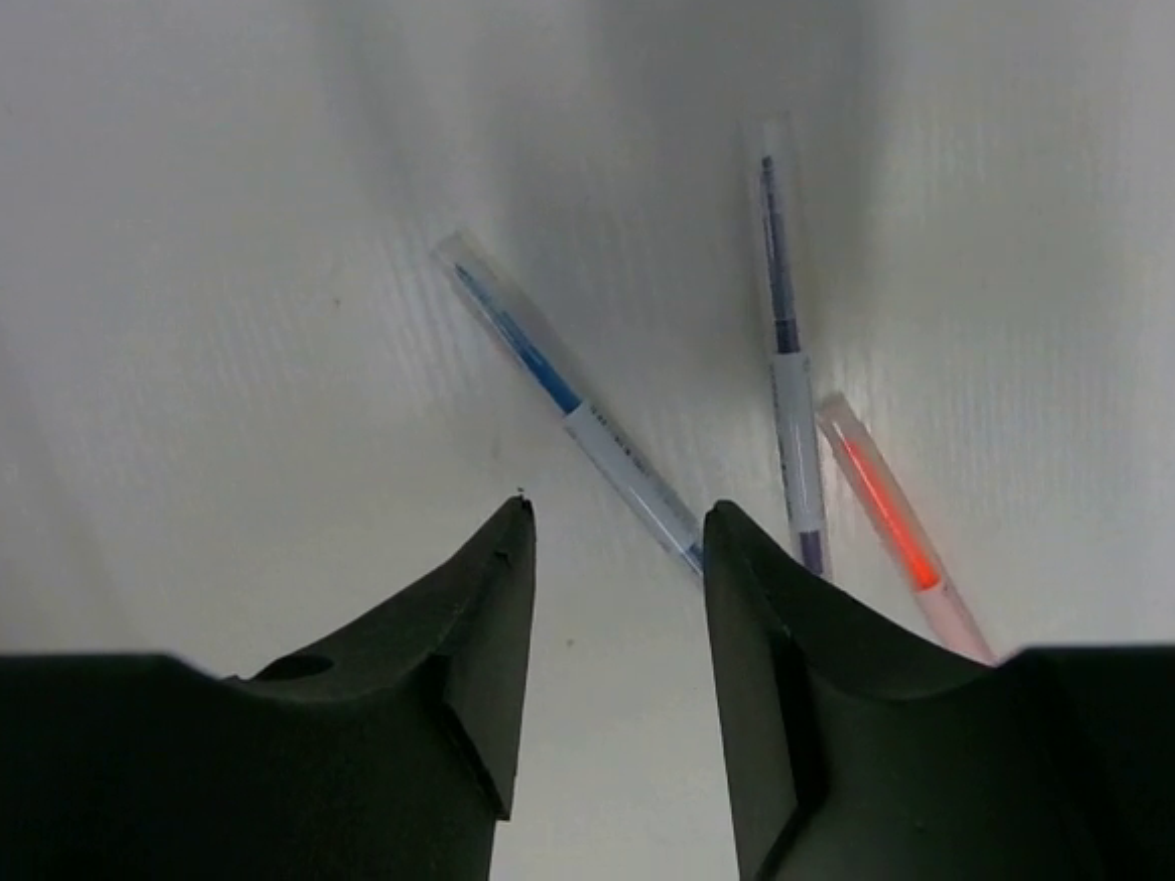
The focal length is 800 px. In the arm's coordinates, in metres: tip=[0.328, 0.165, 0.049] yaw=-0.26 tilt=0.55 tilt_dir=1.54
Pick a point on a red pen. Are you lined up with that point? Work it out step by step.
Red pen: at (891, 519)
Going straight down, the gripper lands at: (654, 415)
Gap right in the image ≈ 0.063 m
Gap up in the image ≈ -0.026 m
Image right, in the arm's axes = (cos(yaw), sin(yaw)) = (cos(-0.26), sin(-0.26)) = (0.966, -0.257)
Image up, in the arm's axes = (-sin(yaw), cos(yaw)) = (0.257, 0.966)
Move = gap right × image right + gap up × image up = 0.063 × (0.966, -0.257) + (-0.026) × (0.257, 0.966) = (0.054, -0.041) m
Goal = tip + move = (0.328, 0.165) + (0.054, -0.041) = (0.382, 0.124) m
Distance to move = √(0.054² + (-0.041)²) = 0.068 m
Lined up (within 0.02 m)? 0.068 ≥ 0.02, so no
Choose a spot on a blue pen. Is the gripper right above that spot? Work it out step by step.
Blue pen: at (569, 408)
Going straight down, the gripper lands at: (654, 415)
Gap right in the image ≈ -0.022 m
Gap up in the image ≈ 0.001 m
Image right, in the arm's axes = (cos(yaw), sin(yaw)) = (cos(-0.26), sin(-0.26)) = (0.966, -0.257)
Image up, in the arm's axes = (-sin(yaw), cos(yaw)) = (0.257, 0.966)
Move = gap right × image right + gap up × image up = -0.022 × (0.966, -0.257) + 0.001 × (0.257, 0.966) = (-0.021, 0.007) m
Goal = tip + move = (0.328, 0.165) + (-0.021, 0.007) = (0.307, 0.172) m
Distance to move = √((-0.021)² + 0.007²) = 0.022 m
Lined up (within 0.02 m)? 0.022 ≥ 0.02, so no
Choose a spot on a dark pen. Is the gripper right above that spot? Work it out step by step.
Dark pen: at (787, 347)
Going straight down, the gripper lands at: (654, 415)
Gap right in the image ≈ 0.033 m
Gap up in the image ≈ 0.019 m
Image right, in the arm's axes = (cos(yaw), sin(yaw)) = (cos(-0.26), sin(-0.26)) = (0.966, -0.257)
Image up, in the arm's axes = (-sin(yaw), cos(yaw)) = (0.257, 0.966)
Move = gap right × image right + gap up × image up = 0.033 × (0.966, -0.257) + 0.019 × (0.257, 0.966) = (0.037, 0.010) m
Goal = tip + move = (0.328, 0.165) + (0.037, 0.010) = (0.365, 0.175) m
Distance to move = √(0.037² + 0.010²) = 0.038 m
Lined up (within 0.02 m)? 0.038 ≥ 0.02, so no
